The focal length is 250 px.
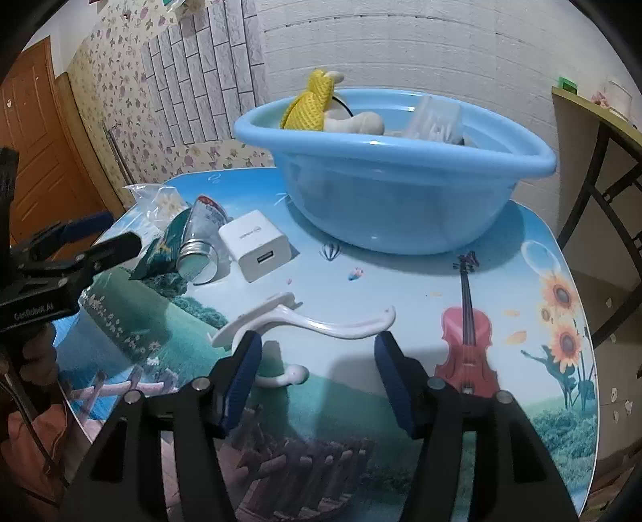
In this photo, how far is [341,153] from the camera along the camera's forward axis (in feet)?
0.29

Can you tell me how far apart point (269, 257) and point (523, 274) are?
0.20 m

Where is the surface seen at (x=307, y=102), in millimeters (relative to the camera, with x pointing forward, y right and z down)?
(151, -8, -123)

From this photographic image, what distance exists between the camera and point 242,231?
0.553 feet

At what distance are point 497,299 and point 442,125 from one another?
11.6 centimetres

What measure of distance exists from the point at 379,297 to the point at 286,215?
0.12m

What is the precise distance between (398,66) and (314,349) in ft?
2.38

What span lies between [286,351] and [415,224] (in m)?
0.10

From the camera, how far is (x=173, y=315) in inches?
6.03

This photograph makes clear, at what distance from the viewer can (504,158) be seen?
71mm

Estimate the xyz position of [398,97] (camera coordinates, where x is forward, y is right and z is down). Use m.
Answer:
(0.233, 0.096, -0.209)

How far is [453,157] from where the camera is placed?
7.4cm

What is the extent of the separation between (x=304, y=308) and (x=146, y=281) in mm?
151

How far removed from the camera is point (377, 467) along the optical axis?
82 millimetres

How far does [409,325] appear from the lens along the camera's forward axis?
5.24 inches

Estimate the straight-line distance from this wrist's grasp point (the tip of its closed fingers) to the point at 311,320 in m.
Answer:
0.01

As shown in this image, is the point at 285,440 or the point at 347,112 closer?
the point at 285,440

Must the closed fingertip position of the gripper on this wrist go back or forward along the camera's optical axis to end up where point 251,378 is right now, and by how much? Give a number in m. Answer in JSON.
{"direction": "back", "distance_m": 0.034}

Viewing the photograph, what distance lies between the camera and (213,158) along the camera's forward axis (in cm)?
92.5

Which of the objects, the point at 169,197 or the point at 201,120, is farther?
the point at 201,120

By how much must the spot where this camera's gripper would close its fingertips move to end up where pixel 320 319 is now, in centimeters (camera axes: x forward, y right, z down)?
(1.3, 0.0, -0.8)

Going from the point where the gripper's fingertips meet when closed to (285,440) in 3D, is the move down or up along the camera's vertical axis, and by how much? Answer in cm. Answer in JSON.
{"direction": "down", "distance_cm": 4.4}

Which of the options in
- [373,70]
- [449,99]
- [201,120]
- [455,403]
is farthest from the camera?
[201,120]

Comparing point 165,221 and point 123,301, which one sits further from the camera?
point 165,221

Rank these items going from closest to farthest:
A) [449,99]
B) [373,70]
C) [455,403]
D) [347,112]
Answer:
[455,403] < [347,112] < [449,99] < [373,70]

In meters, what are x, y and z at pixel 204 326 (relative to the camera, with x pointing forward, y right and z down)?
(0.145, -0.074, 0.037)

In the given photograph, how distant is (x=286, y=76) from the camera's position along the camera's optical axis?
0.59m
